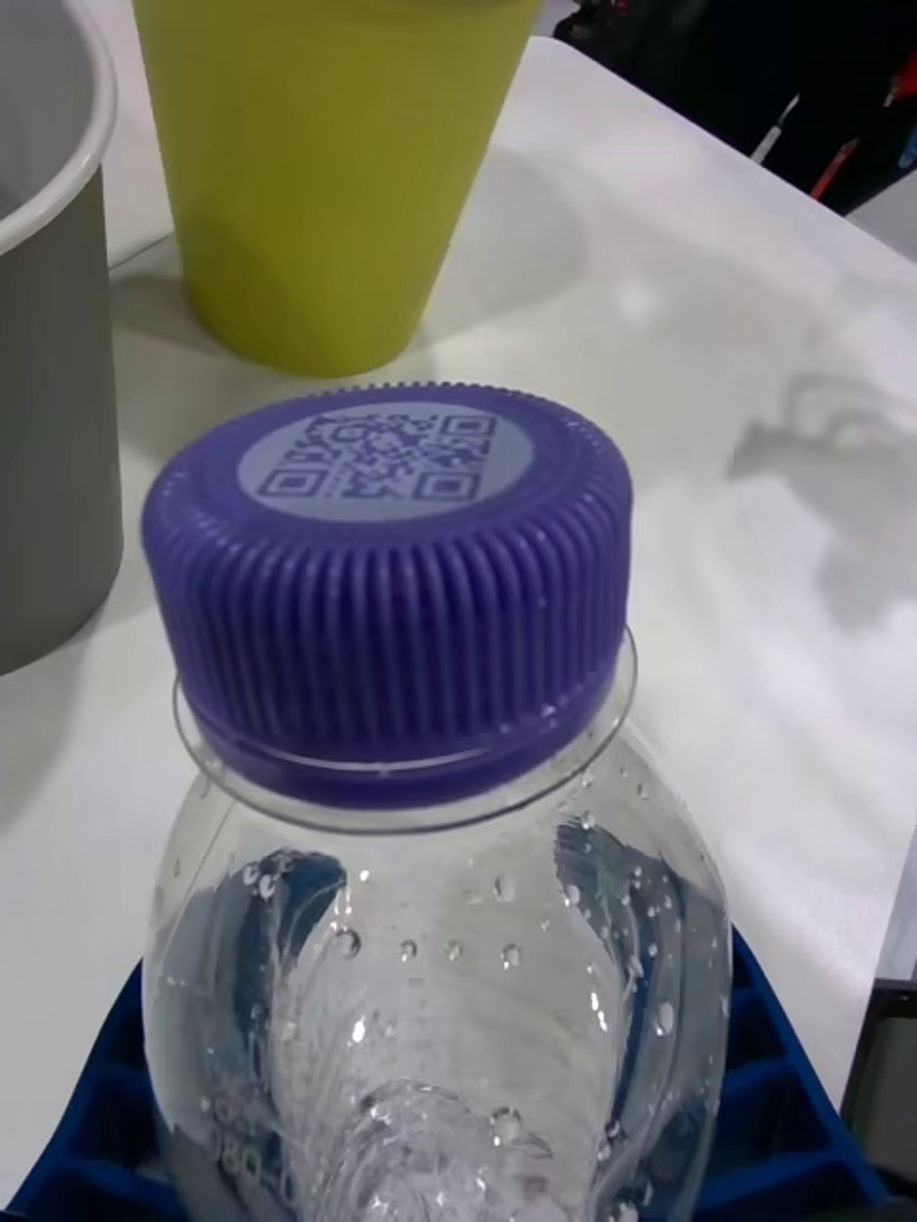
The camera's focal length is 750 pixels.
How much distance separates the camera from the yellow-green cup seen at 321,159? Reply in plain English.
341 mm.
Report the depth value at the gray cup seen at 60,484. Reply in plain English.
Around 273 mm.
